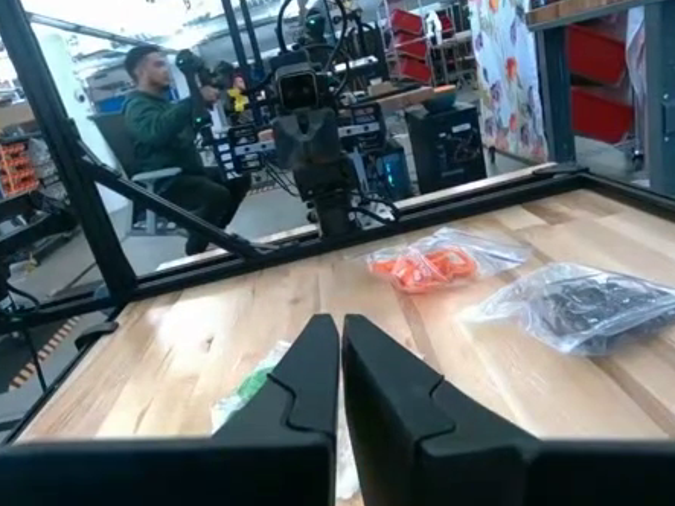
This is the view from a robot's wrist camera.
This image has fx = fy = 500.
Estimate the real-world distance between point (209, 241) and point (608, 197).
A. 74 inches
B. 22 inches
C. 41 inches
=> B
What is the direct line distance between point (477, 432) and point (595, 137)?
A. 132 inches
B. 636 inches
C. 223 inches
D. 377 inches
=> A
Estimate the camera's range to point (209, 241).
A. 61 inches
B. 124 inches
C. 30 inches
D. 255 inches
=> C
